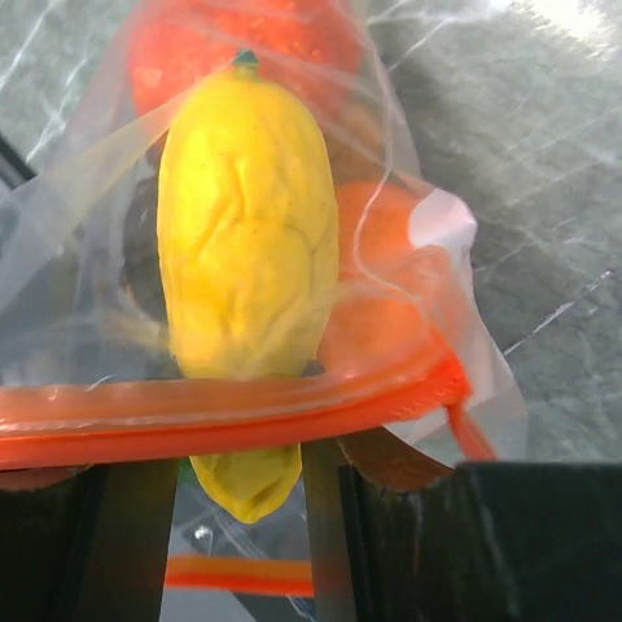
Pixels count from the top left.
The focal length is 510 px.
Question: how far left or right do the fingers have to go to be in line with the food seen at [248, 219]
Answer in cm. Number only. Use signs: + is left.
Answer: -0.3

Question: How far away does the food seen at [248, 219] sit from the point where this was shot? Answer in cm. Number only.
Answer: 11.3

